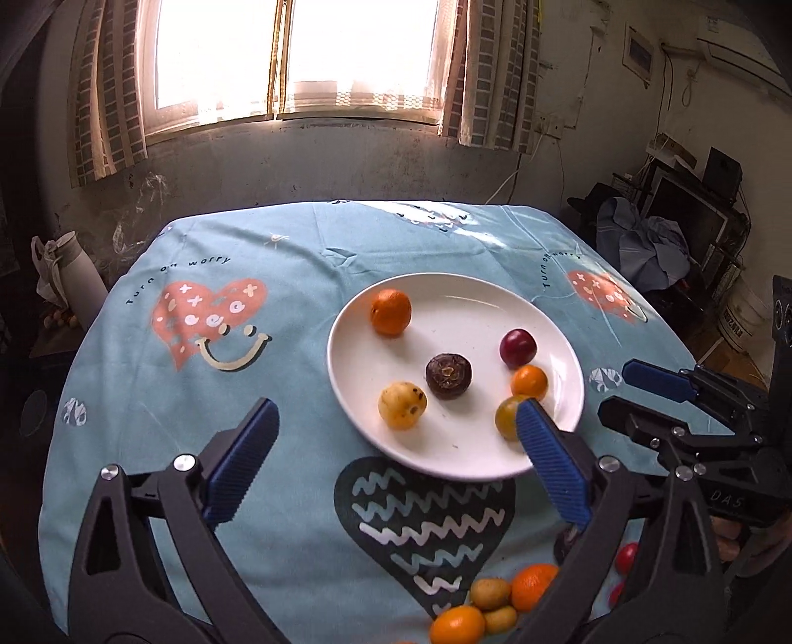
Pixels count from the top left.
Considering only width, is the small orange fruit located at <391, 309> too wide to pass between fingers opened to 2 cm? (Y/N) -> Y
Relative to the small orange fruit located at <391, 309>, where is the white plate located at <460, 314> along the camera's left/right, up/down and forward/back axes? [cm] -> right by 8.1 cm, down by 0.5 cm, forward by 4.9 cm
